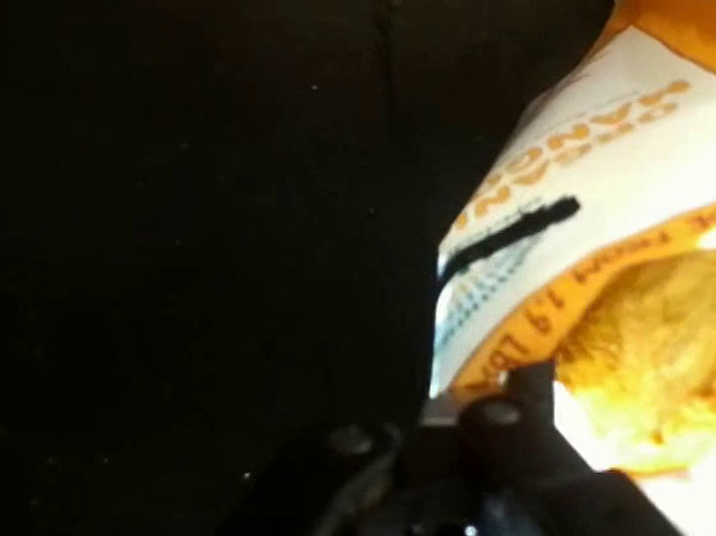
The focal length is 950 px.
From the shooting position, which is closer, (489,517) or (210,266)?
(489,517)

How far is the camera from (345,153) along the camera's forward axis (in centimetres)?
31.3

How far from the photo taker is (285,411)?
1.091 feet

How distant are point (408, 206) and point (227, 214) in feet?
0.191

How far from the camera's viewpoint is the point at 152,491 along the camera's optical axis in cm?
34.5

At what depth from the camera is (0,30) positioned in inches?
12.64

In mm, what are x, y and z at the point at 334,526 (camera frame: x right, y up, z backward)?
(-2, -27, -104)

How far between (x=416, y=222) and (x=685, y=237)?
172mm

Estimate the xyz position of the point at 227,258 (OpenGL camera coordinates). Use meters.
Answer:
(-0.041, 0.003, -0.325)

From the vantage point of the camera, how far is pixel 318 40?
307mm

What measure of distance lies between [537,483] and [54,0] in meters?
0.266

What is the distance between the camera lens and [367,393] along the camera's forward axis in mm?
328

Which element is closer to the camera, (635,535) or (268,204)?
(635,535)

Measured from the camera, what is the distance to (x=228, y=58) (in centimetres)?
31.3

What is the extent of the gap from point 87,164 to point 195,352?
0.070 metres

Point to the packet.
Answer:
(668,114)

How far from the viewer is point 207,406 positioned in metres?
0.336

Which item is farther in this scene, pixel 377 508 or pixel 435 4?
pixel 435 4
